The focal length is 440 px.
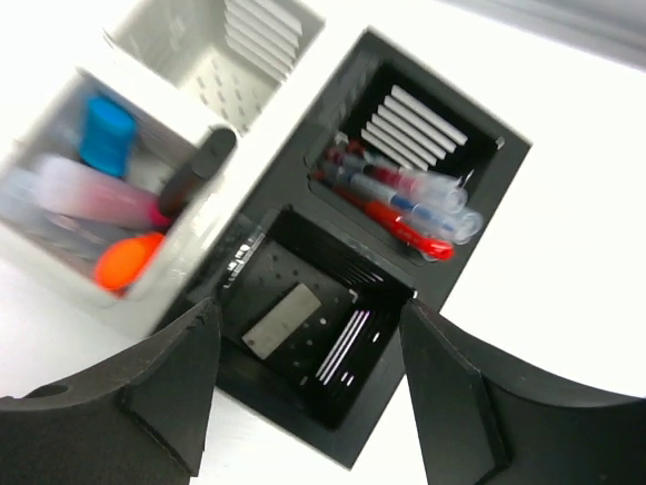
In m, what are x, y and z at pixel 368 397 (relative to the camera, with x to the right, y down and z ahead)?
(0.021, 0.070, 0.198)

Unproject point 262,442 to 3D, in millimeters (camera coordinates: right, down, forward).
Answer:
(-43, 142, 309)

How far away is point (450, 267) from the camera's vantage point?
212mm

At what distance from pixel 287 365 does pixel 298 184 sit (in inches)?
5.60

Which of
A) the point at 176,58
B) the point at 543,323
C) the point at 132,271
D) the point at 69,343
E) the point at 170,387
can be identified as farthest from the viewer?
the point at 543,323

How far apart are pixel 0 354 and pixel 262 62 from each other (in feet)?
0.852

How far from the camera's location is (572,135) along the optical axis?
15.28 inches

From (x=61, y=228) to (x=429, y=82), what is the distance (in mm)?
194

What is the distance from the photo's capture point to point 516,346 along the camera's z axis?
1.160ft

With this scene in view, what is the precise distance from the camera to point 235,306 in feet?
0.960

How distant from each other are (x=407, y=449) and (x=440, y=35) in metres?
0.340

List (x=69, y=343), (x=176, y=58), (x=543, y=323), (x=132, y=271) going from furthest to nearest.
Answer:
(x=543, y=323), (x=69, y=343), (x=176, y=58), (x=132, y=271)

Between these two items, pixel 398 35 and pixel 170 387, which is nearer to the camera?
pixel 170 387

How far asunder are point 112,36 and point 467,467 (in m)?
0.214

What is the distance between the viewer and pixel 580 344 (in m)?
0.364

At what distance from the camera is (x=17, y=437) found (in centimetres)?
4.7

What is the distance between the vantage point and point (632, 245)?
38.5 cm

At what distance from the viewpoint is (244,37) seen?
0.898ft

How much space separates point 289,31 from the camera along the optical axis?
242 millimetres

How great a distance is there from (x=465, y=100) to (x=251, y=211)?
12.5 cm

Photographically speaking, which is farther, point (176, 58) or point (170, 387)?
point (176, 58)

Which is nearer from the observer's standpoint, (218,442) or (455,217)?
(455,217)

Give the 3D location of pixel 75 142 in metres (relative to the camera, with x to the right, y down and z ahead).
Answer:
(-0.124, -0.050, 0.215)
